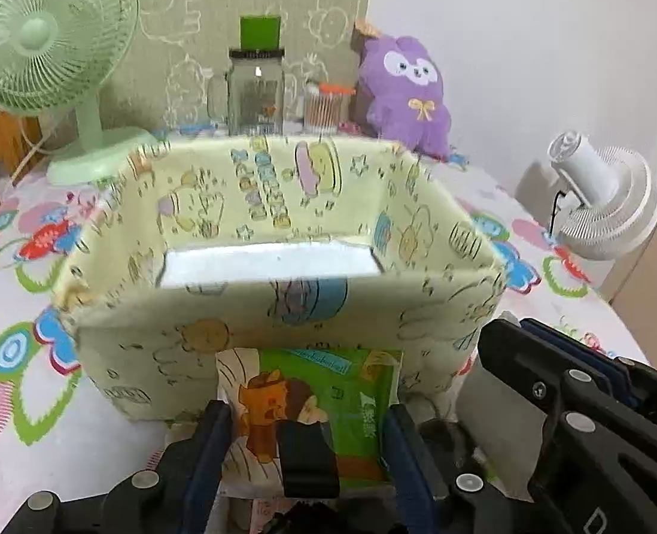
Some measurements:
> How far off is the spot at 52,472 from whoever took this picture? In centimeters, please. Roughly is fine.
~14 cm
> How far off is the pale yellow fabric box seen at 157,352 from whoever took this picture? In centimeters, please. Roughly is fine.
~13 cm
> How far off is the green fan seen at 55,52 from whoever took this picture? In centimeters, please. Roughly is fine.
~25 cm
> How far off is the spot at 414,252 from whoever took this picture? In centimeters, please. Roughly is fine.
~23 cm
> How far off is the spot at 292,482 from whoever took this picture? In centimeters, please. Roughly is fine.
~9 cm
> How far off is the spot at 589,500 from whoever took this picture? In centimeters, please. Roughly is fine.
~4 cm
